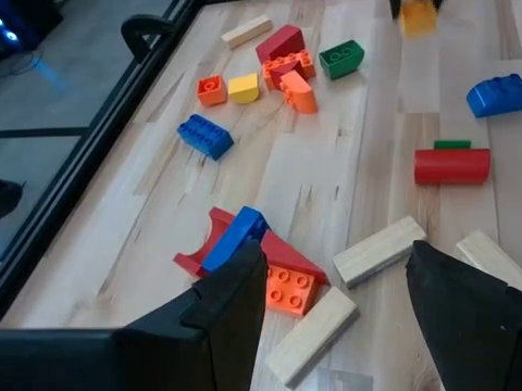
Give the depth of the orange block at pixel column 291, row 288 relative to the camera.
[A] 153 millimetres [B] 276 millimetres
[B]
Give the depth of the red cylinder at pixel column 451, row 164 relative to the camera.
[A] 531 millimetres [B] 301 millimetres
[B]
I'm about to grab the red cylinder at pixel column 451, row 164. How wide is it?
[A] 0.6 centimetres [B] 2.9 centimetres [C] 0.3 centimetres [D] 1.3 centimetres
[B]
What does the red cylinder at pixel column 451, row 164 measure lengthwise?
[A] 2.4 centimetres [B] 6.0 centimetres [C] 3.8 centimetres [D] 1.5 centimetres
[B]
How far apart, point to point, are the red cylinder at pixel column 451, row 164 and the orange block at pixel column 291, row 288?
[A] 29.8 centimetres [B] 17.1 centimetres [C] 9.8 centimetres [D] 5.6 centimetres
[B]
